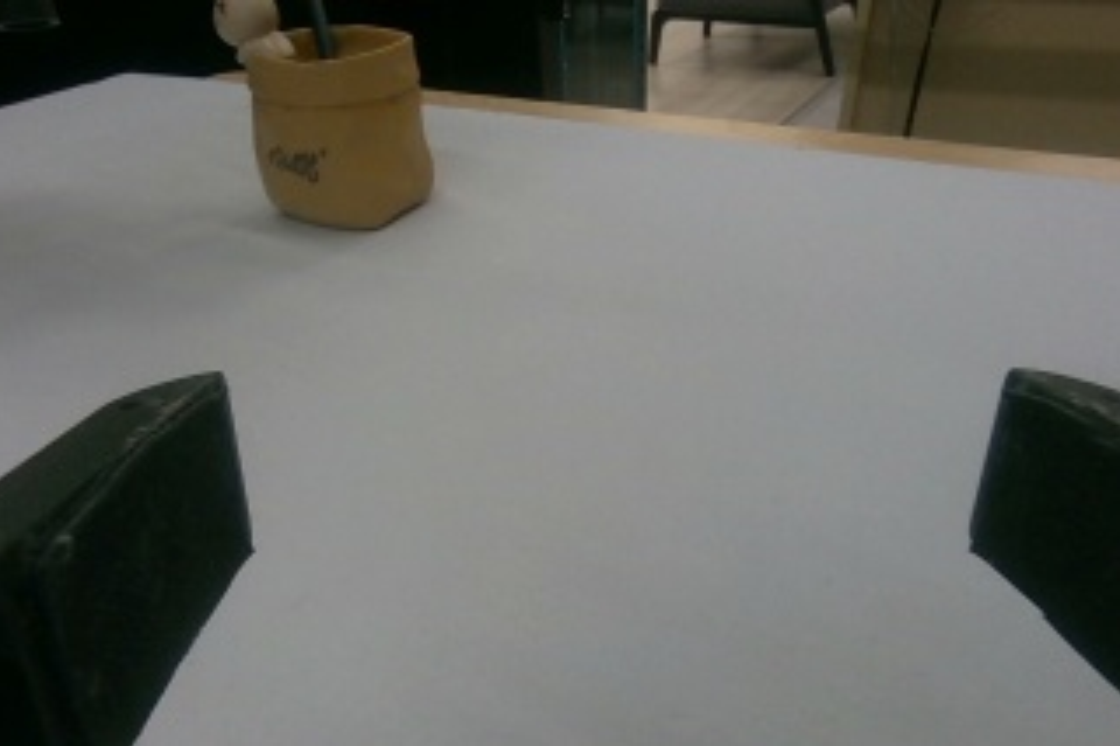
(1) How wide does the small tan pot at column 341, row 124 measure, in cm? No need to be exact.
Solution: roughly 8cm
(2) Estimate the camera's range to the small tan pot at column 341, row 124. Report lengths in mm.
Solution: roughly 336mm
